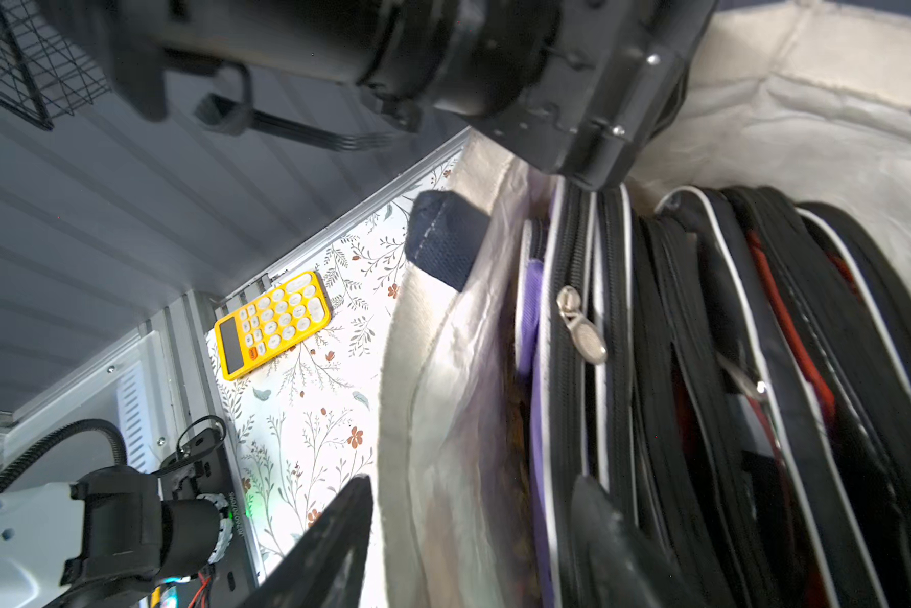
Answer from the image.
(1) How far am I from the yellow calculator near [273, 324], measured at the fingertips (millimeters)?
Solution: 415
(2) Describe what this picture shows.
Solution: A cream fabric bin holds a row of mostly black zippered cases, with a yellow calculator lying nearby on a floral-patterned surface and robot parts around the edges.
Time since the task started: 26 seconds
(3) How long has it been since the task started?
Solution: 26 seconds
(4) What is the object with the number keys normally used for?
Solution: Doing arithmetic
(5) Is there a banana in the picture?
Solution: No, there isn't
